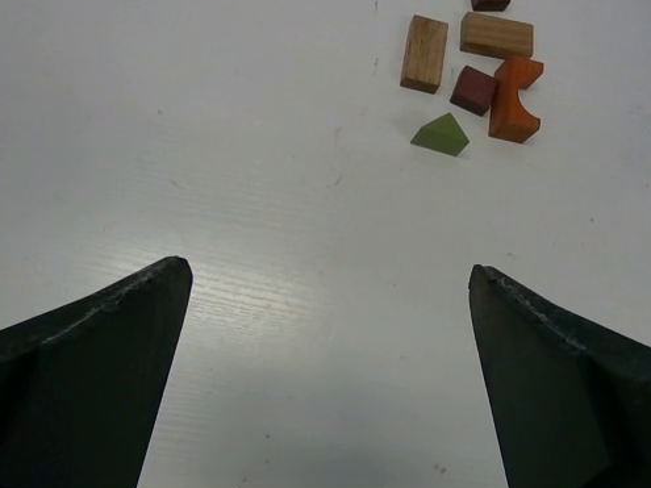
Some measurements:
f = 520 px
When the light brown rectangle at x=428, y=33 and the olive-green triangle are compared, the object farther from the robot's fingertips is the light brown rectangle.
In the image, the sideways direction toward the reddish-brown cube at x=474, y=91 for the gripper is right.
